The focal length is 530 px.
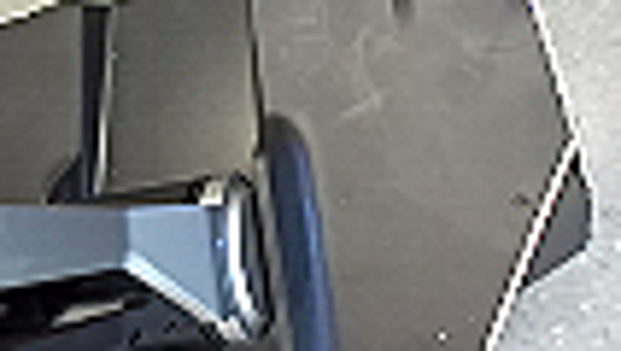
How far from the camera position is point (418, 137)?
1.374ft

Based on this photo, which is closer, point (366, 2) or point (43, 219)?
point (43, 219)

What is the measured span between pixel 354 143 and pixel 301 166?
0.151ft

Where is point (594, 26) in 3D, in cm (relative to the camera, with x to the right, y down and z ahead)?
(34.1, -18.3, 67.2)

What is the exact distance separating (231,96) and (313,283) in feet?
0.646

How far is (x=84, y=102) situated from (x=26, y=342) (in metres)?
0.352

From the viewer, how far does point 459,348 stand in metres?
0.384

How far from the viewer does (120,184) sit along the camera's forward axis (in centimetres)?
51.6

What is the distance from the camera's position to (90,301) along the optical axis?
0.320m

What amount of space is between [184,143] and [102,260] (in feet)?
0.857

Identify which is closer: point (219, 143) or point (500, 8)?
point (500, 8)

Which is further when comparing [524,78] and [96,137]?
[96,137]

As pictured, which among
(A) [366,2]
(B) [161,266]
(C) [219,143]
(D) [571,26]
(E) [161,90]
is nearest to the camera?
(B) [161,266]

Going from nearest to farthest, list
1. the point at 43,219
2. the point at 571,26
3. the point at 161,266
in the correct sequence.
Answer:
1. the point at 43,219
2. the point at 161,266
3. the point at 571,26

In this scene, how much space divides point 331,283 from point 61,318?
0.191m

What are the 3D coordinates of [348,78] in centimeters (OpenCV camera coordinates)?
(3.1, -8.0, 43.9)

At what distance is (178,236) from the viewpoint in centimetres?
31.9

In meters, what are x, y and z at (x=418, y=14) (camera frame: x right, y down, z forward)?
(0.087, -0.132, 0.436)

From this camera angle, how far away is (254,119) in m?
0.480

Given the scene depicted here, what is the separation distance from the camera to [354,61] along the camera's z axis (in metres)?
0.441

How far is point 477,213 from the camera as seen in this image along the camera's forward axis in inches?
15.74

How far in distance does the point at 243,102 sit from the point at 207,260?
19.4 cm

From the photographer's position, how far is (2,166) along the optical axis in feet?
1.709
